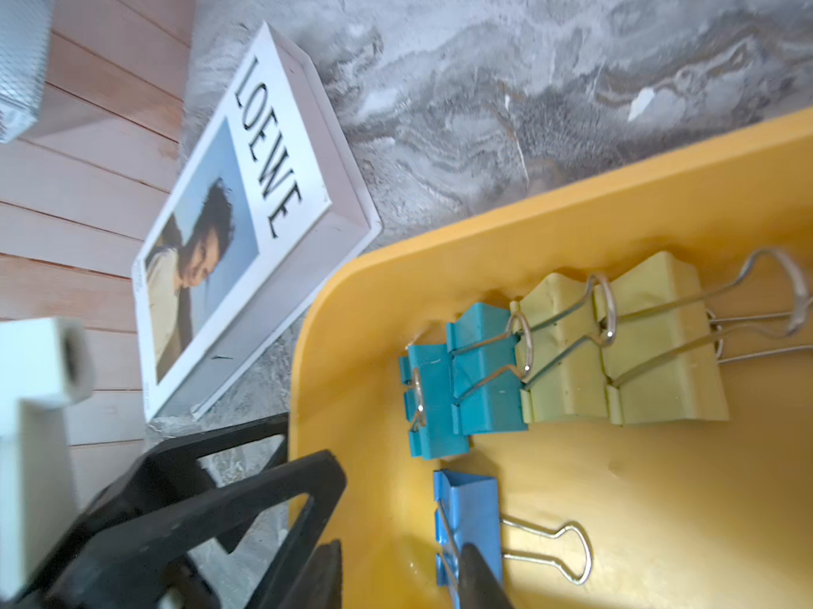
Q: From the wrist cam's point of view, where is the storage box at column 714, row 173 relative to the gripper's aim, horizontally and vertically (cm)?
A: Just 7.5 centimetres to the right and 7.9 centimetres up.
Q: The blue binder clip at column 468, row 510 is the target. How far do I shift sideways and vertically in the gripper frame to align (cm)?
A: Aligning the claw with the blue binder clip at column 468, row 510 in the gripper's frame takes 2.8 centimetres to the right and 4.9 centimetres down.
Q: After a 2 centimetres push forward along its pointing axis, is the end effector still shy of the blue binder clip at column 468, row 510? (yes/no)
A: yes
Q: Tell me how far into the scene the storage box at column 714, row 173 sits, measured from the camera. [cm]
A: Looks like 9.5 centimetres.
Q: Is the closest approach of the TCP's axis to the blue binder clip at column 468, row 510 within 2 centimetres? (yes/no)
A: no
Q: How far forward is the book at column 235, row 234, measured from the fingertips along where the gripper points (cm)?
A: The book at column 235, row 234: 21.3 centimetres.
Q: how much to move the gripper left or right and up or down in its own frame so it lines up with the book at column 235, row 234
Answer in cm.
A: The in-plane displacement from the gripper axis to the book at column 235, row 234 amounts to 11.6 centimetres to the left and 2.5 centimetres up.
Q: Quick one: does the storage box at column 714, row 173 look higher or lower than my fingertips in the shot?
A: In the shot, the storage box at column 714, row 173 appears higher than the fingertips.
